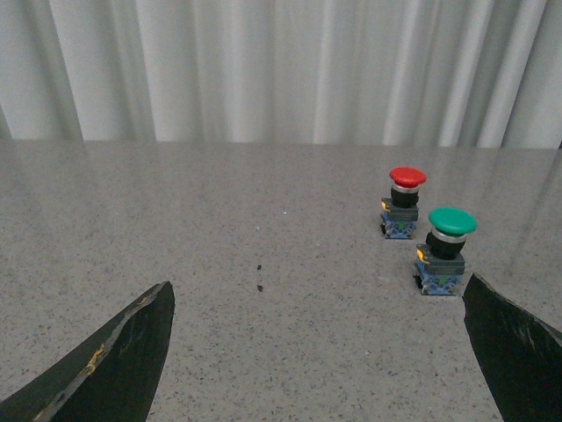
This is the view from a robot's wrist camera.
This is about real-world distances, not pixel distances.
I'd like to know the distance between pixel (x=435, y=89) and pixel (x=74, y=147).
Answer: Approx. 70.6 centimeters
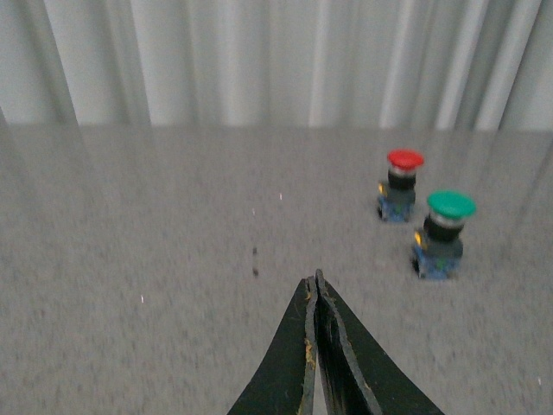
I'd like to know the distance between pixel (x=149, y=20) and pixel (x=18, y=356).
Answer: Approx. 55.9 centimeters
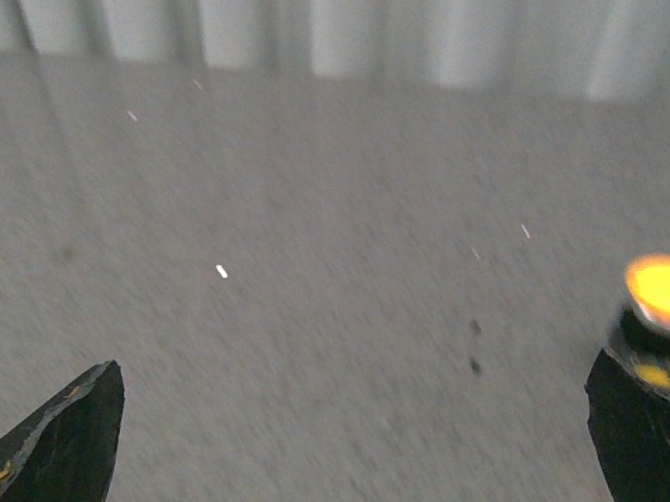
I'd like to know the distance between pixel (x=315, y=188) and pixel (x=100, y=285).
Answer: Approx. 19.5 centimeters
